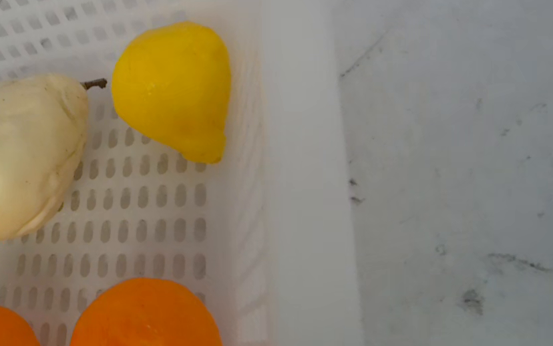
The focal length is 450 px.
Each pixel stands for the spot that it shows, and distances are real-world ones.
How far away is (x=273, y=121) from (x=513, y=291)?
13.2cm

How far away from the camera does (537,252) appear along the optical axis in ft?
0.673

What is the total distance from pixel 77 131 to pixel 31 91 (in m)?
0.027

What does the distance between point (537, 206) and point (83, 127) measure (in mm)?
186

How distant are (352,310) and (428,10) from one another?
17.8cm

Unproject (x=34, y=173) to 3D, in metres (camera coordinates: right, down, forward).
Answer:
(-0.103, 0.000, 0.175)

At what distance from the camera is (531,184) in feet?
0.699

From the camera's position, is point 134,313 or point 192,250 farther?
point 192,250

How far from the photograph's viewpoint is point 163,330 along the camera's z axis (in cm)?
15.2

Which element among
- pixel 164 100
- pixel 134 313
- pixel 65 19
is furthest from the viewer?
pixel 65 19

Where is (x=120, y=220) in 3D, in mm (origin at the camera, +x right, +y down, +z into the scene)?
(-76, 22, 213)

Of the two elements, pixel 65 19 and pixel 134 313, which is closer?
pixel 134 313

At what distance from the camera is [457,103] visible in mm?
225

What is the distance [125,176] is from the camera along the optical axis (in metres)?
0.221

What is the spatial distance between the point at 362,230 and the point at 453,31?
0.094 metres

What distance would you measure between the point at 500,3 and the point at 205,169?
143mm

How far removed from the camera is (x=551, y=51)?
22.9 centimetres

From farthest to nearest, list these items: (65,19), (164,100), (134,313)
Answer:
(65,19) > (164,100) > (134,313)

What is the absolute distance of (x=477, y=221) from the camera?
0.210 meters

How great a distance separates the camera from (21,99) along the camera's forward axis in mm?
178

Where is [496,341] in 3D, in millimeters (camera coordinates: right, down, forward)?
(73, 57, 197)

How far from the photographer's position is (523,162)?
0.216 m

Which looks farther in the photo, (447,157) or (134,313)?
(447,157)
